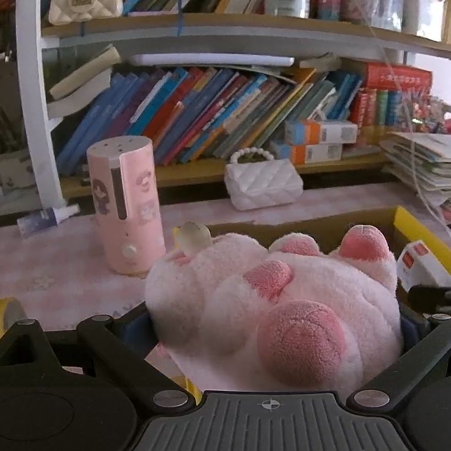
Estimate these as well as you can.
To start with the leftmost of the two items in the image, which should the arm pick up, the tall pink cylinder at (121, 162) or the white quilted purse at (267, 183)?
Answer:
the tall pink cylinder
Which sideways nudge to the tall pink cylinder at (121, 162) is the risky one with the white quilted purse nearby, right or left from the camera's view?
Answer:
right
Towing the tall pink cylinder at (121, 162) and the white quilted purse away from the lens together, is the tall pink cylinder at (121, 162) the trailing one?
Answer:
yes
